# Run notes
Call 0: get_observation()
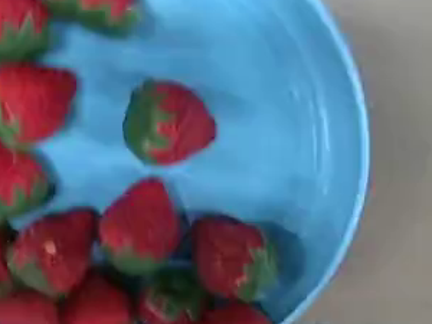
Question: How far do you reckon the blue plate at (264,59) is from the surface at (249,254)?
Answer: It comes to 7.4 cm.

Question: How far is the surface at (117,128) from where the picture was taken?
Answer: I'd estimate 22.3 cm.

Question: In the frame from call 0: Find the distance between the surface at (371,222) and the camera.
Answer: Depth: 24.4 cm.

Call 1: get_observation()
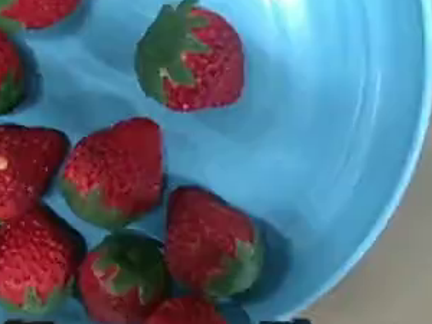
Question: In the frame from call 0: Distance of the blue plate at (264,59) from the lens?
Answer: Somewhere near 21.1 cm.

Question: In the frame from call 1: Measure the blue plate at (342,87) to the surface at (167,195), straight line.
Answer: That's roughly 7.0 cm.

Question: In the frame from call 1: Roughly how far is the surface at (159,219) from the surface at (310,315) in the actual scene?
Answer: Roughly 7.3 cm.

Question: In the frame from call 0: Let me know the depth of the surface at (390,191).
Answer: That's 23.9 cm.

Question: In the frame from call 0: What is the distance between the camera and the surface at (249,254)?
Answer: Approximately 21.5 cm.

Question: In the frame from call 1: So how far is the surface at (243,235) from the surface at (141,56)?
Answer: Around 6.5 cm.

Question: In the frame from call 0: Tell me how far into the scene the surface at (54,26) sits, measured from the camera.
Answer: Depth: 20.7 cm.

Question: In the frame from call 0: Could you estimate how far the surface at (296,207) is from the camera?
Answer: The camera is 23.1 cm from the surface at (296,207).

